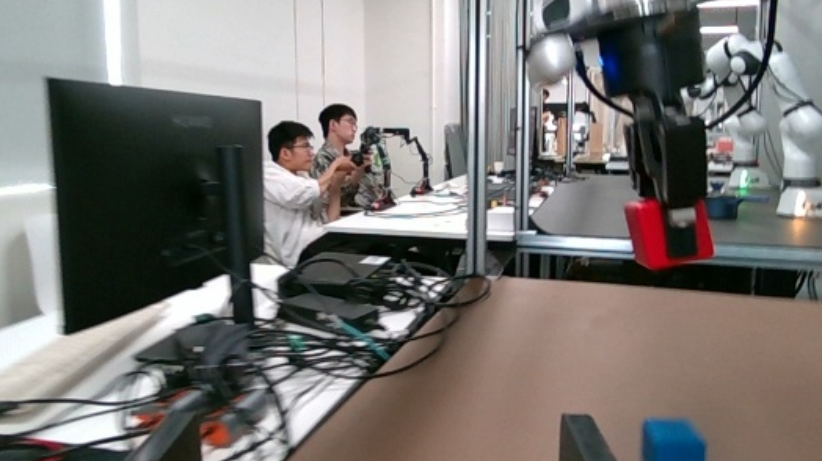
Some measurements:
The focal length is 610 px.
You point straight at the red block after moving 7.2 in to the right and 0.4 in up.
